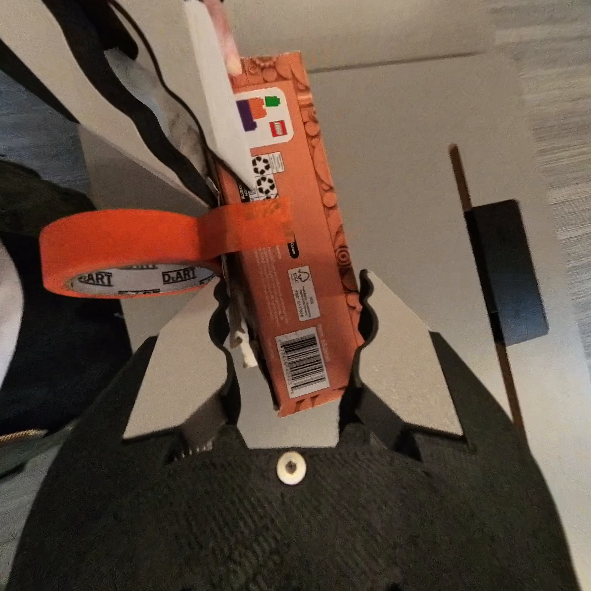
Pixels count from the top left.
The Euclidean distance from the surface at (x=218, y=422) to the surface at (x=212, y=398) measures 9 mm.
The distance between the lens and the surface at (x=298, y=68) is 134 mm.
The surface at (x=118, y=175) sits 364 mm from the camera.
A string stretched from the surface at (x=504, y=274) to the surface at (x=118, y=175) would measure 658 mm.
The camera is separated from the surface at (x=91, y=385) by 355 mm.
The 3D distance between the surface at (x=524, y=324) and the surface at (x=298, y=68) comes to 549 mm.
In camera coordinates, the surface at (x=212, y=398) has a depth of 68 mm.
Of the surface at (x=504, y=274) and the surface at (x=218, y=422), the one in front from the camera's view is the surface at (x=218, y=422).
